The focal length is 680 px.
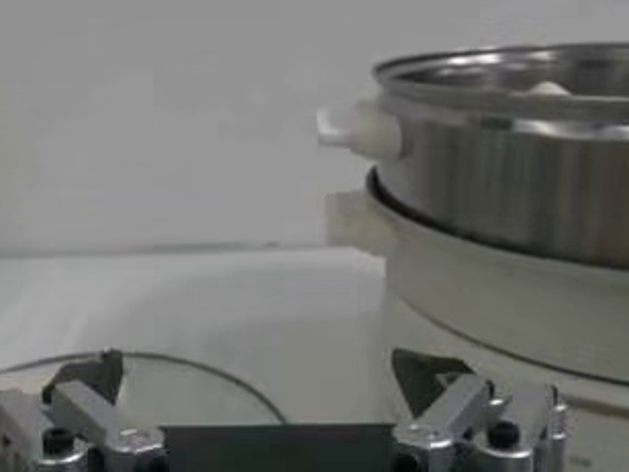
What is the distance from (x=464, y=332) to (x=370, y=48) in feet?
1.34

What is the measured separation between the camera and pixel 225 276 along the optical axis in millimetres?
684

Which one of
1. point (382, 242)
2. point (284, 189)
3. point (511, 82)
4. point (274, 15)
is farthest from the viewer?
point (284, 189)

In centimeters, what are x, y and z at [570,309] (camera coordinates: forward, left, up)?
(32.2, -11.3, -3.2)

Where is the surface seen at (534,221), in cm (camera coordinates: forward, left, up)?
(31.9, -9.7, 0.7)

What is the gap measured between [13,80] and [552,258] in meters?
0.58

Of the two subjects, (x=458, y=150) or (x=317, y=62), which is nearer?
(x=458, y=150)

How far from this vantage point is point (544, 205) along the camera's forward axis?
0.31m

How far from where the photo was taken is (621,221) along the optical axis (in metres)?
0.30

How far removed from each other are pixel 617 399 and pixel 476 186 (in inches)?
4.45

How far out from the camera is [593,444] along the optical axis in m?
0.34

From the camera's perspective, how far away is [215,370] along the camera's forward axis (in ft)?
1.62

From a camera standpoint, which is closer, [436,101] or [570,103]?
[570,103]

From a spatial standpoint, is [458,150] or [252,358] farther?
[252,358]

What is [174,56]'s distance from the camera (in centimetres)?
68.0

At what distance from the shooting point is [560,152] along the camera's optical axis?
30.3 centimetres

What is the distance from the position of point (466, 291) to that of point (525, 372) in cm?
4.7

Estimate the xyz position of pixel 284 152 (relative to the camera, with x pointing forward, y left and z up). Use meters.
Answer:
(0.724, 0.034, 0.090)

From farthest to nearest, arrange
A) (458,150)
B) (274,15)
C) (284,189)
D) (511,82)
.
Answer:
(284,189)
(274,15)
(511,82)
(458,150)

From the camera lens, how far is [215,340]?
1.828 feet

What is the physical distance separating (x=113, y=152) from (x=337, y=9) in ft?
0.92

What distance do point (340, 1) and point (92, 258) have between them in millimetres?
382

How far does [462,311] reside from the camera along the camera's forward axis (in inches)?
14.14
